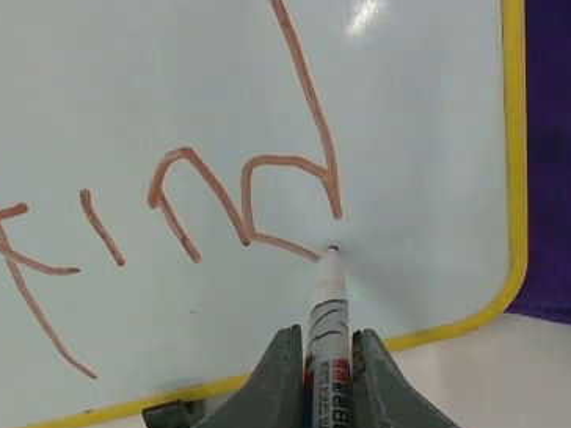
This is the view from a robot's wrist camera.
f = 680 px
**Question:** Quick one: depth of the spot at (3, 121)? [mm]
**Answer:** Measured from the camera, the spot at (3, 121) is 192 mm away.

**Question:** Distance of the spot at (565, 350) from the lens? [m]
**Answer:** The depth of the spot at (565, 350) is 0.236 m.

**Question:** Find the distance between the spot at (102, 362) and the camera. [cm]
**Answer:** Relative to the camera, the spot at (102, 362) sits at a depth of 23.5 cm.

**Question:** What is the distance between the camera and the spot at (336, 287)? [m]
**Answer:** The range from the camera to the spot at (336, 287) is 0.163 m.

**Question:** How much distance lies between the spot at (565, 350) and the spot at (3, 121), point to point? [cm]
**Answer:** distance from the spot at (565, 350) to the spot at (3, 121) is roughly 19.7 cm

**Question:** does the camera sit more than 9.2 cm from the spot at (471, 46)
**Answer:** yes

